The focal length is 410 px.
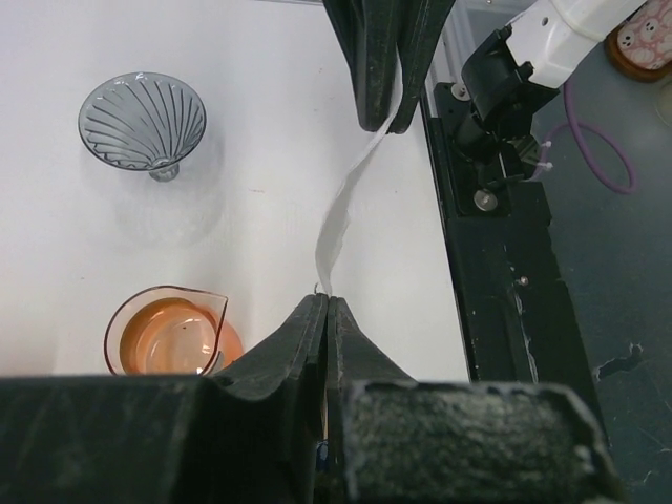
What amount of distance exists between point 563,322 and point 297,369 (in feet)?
1.509

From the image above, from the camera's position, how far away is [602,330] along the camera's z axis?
0.464m

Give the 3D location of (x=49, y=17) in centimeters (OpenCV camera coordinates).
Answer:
(-35.4, -29.1, 49.6)

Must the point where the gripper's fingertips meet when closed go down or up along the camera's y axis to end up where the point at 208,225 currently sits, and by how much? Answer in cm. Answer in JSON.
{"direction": "up", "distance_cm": 4.9}

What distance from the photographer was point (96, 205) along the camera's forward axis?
0.422 meters

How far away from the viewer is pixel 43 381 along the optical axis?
0.034 m

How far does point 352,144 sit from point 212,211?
0.184 meters

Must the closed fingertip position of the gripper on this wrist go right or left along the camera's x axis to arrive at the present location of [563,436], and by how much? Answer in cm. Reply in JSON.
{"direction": "right", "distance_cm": 2.2}

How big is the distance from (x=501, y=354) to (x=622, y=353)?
14.8 cm

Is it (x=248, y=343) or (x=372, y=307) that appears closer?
(x=248, y=343)

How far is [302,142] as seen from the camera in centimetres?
48.8

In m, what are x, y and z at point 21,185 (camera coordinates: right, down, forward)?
(-0.327, -0.073, 0.417)

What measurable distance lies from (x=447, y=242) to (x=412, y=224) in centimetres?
4.7

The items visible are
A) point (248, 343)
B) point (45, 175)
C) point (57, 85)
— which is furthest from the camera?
point (57, 85)

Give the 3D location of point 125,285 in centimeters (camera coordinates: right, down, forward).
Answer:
(-21.0, 2.8, 39.8)

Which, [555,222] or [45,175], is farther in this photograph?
[555,222]

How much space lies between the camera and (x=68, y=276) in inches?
15.45

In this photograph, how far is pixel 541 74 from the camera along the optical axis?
0.370m

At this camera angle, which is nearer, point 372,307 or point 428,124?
point 372,307

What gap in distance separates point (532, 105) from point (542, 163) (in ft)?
0.488

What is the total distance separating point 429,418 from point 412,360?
0.402 m

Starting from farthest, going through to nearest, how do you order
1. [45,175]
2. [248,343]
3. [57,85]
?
[57,85] > [45,175] > [248,343]

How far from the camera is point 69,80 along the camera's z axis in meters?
0.469

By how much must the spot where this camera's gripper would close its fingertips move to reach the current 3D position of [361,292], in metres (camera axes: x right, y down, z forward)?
(0.027, 0.022, 0.285)

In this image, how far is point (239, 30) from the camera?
1.755 ft

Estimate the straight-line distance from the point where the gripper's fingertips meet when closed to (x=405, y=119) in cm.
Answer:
7.5

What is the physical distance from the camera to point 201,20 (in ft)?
1.743
